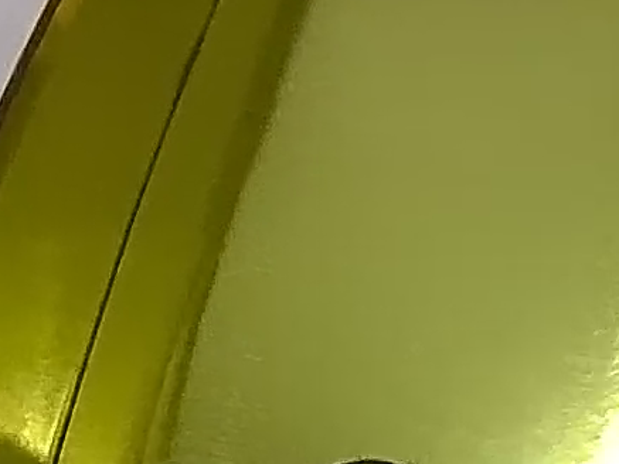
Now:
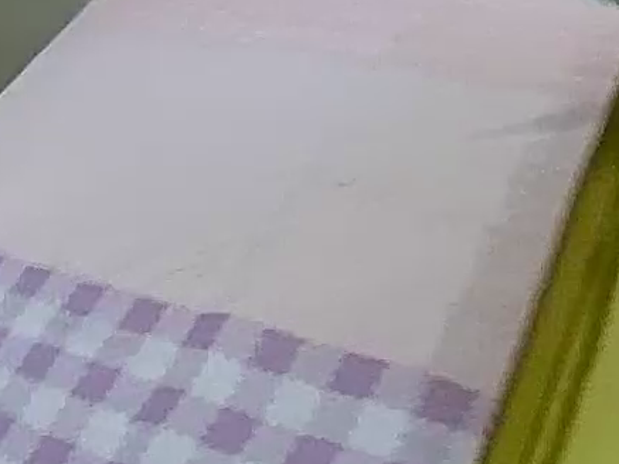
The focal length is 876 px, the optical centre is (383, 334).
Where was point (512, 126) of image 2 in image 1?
out of view
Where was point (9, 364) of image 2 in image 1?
out of view
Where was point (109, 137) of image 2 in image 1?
out of view
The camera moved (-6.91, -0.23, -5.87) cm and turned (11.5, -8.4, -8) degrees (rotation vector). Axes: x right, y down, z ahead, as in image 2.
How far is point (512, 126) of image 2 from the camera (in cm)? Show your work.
In image 1: out of view, so can't triangulate
Depth ~ 28.5 cm
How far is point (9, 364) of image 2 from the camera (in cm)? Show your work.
In image 1: out of view, so can't triangulate
Depth ~ 26.5 cm
